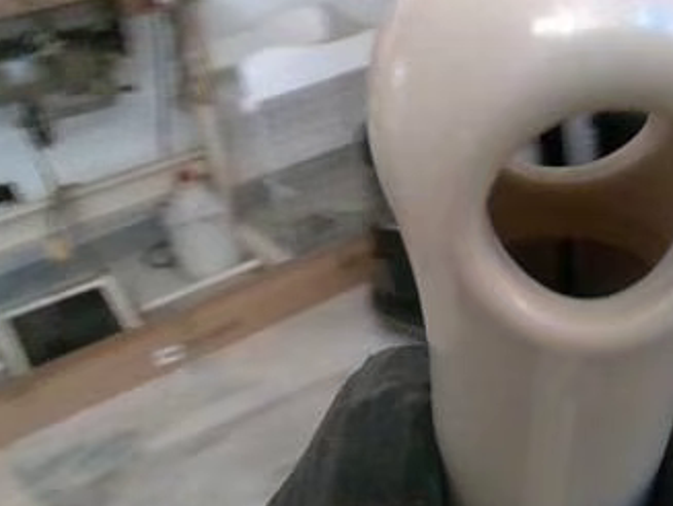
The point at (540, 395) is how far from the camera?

6.1 cm

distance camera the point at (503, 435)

6.5 cm

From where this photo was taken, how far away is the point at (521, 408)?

6.2 cm

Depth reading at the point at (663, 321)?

5.8 cm

